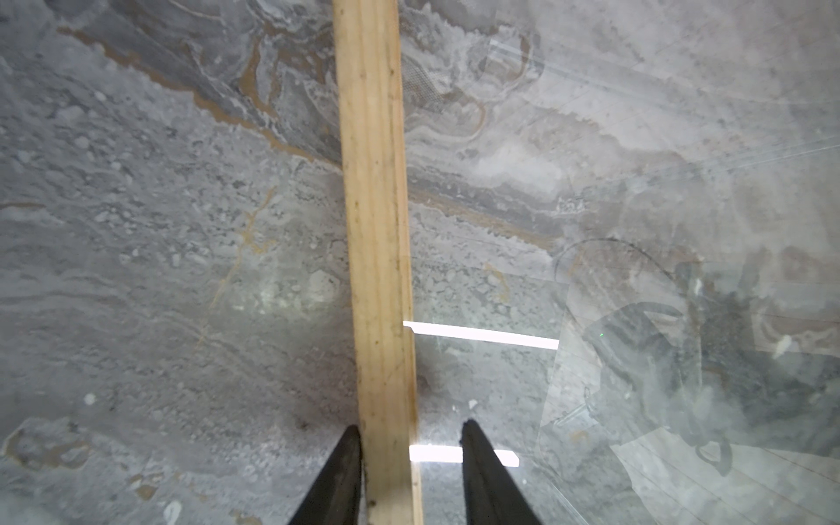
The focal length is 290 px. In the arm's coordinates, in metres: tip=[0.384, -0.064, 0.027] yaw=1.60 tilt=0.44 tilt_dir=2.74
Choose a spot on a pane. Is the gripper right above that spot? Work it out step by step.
Pane: pixel (409, 432)
Going straight down, the gripper lands at: (408, 441)
Offset right in the image ≈ -0.001 m
Offset up in the image ≈ 0.007 m
Image right, in the arm's axes = (cos(yaw), sin(yaw)) = (cos(1.60), sin(1.60)) = (-0.029, 1.000)
Image up, in the arm's axes = (-sin(yaw), cos(yaw)) = (-1.000, -0.029)
Move = offset right × image right + offset up × image up = -0.001 × (-0.029, 1.000) + 0.007 × (-1.000, -0.029) = (-0.007, -0.001) m
Target = tip + move = (0.384, -0.064) + (-0.007, -0.001) = (0.377, -0.065) m
Length of the move = √((-0.007)² + (-0.001)²) = 0.007 m
Lined up (within 0.02 m)? 0.007 < 0.02, so yes
